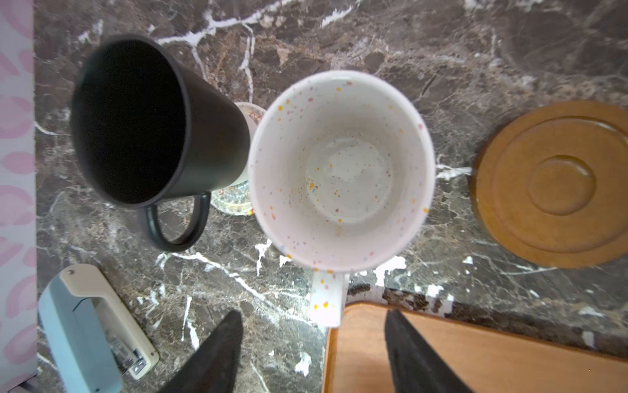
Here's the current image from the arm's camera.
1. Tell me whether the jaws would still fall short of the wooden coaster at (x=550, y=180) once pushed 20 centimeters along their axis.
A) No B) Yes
A
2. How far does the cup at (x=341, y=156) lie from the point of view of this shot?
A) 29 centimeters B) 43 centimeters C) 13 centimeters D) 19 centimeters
D
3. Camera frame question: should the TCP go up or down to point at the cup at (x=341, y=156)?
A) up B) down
A
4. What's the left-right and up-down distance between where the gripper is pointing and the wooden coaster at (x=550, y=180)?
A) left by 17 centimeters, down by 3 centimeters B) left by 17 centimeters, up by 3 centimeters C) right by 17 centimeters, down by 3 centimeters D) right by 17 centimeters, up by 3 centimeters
D
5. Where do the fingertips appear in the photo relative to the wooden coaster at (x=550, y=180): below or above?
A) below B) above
A
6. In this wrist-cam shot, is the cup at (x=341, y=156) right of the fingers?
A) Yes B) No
A
